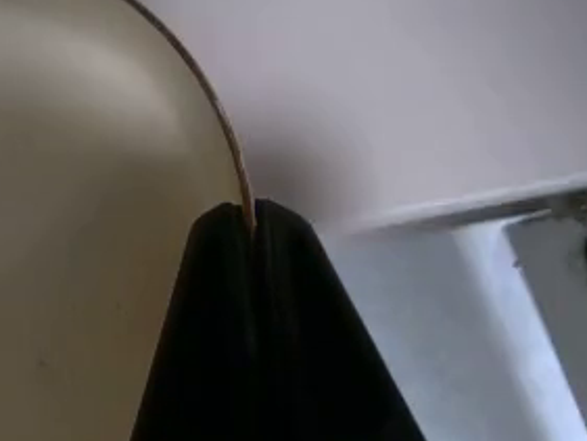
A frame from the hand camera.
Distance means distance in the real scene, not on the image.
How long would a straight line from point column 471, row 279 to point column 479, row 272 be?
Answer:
roughly 0.008 m
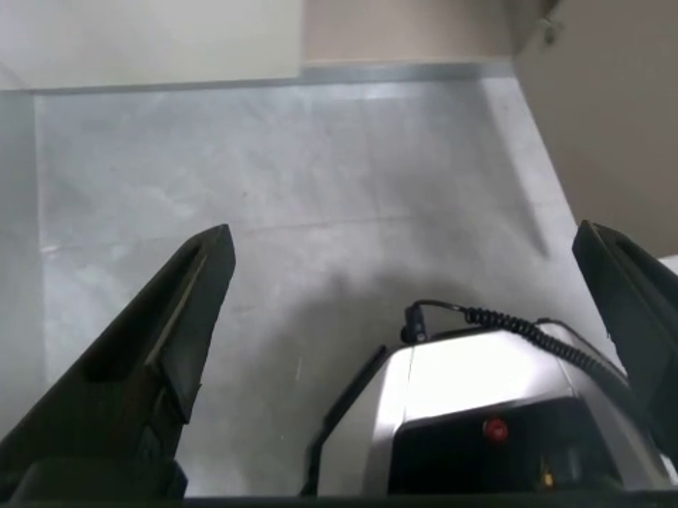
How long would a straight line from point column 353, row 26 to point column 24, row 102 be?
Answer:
roughly 0.549 m
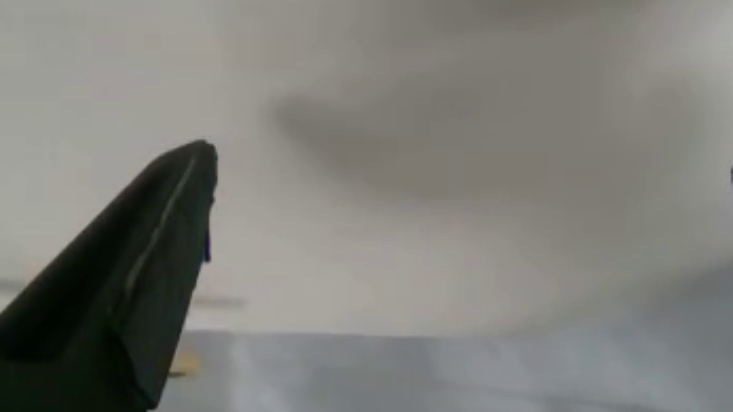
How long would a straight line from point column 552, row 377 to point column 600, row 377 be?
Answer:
roughly 0.055 m
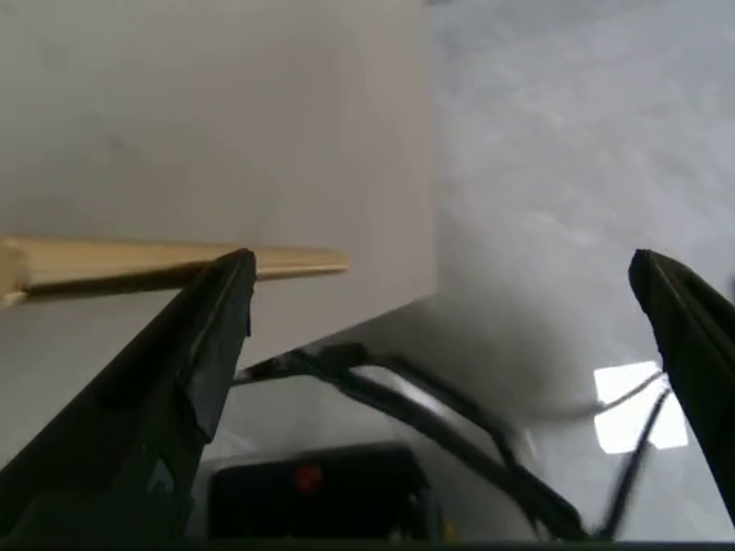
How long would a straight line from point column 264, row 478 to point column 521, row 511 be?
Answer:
roughly 0.296 m
